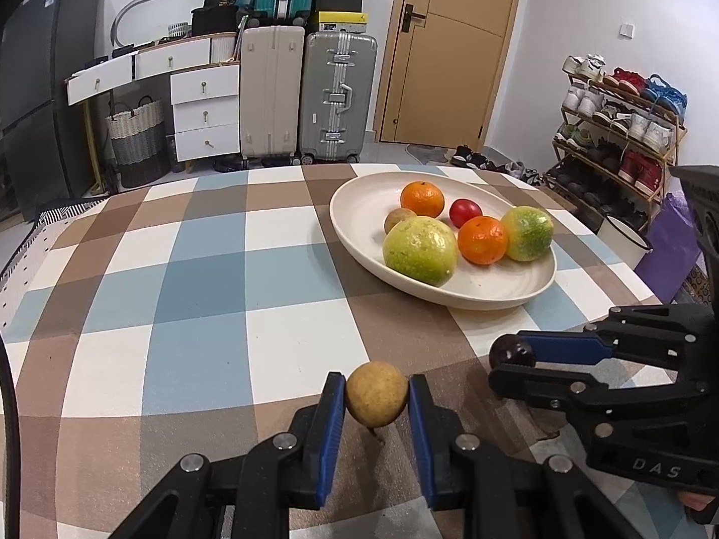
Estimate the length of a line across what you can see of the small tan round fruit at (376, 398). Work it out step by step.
Real size ≈ 2.5 cm
Edge pixels: (376, 361), (376, 427)
Size in the image = 427 - 361 = 66 px
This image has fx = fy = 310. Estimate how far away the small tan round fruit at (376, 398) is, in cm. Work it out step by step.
Depth = focal length * real size / size in the image = 310 * 2.5 / 66 = 11.7 cm
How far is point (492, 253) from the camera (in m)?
0.227
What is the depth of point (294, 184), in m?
0.315
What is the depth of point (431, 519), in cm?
11.1
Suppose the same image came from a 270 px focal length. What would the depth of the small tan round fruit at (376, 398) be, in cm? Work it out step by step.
Depth = focal length * real size / size in the image = 270 * 2.5 / 66 = 10.2 cm
